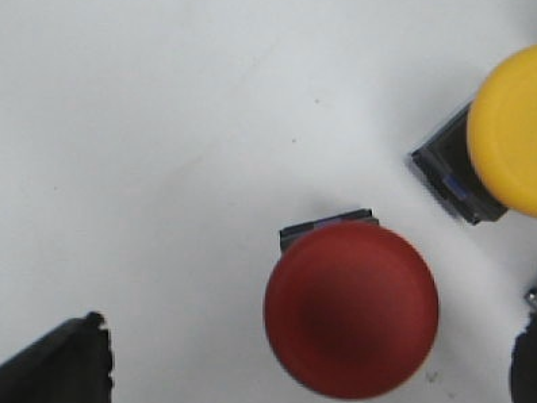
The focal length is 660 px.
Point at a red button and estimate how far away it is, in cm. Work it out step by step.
Pixel: (351, 307)
Endpoints: (351, 222), (351, 398)
Span in the image = 398 - 222 = 176 px
Physical span ~ 3.8 cm
Distance = focal length * physical span / span in the image = 660 * 3.8 / 176 = 14.2 cm
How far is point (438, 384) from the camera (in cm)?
21.7
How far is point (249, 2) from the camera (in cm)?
21.8
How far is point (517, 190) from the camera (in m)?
0.143
